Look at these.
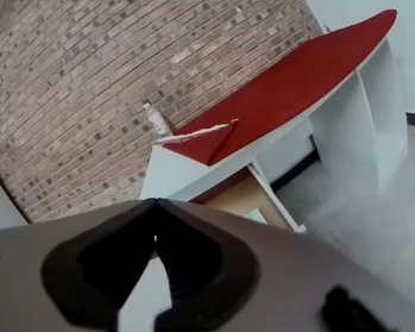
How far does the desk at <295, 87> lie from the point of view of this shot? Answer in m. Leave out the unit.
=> 0.564
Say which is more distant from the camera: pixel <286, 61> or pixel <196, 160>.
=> pixel <286, 61>
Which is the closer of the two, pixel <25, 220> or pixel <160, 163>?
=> pixel <160, 163>
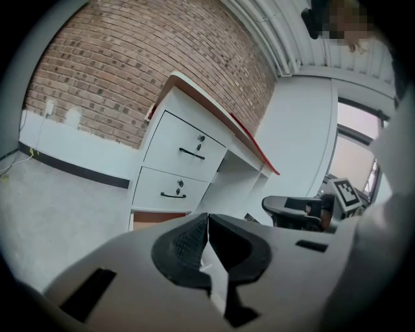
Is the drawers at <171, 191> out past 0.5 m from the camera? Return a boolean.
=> false
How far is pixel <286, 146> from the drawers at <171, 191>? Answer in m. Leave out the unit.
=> 1.468
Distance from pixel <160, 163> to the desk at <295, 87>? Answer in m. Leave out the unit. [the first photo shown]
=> 0.566
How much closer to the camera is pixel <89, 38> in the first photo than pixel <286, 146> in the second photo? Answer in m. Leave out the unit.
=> 0.394
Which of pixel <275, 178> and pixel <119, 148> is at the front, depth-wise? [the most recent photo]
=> pixel <119, 148>
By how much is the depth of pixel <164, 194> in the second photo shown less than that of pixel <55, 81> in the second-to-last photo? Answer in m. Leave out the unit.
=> 0.398
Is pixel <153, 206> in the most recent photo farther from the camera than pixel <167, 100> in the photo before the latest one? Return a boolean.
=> false
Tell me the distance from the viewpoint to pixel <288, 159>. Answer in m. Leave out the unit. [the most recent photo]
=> 1.044
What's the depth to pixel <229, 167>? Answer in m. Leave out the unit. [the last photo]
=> 1.020
